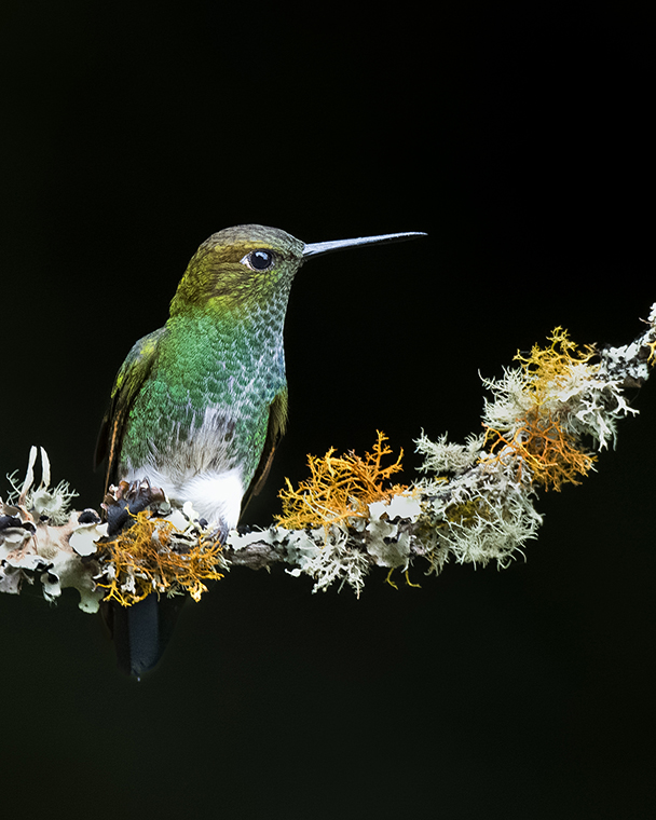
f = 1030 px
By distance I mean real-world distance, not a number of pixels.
the spot at pixel [274, 450] to the spot at pixel [7, 511] straight line: 4.6 centimeters
the hummingbird seen at [208, 393] distance from lens: 16.4 centimeters
3D distance between the hummingbird seen at [208, 393] and the spot at pixel [274, 440]: 1.7 centimeters
depth to the spot at pixel [274, 450]: 17.7 centimeters
the spot at pixel [274, 440] depth from viewpoint: 17.5 centimeters
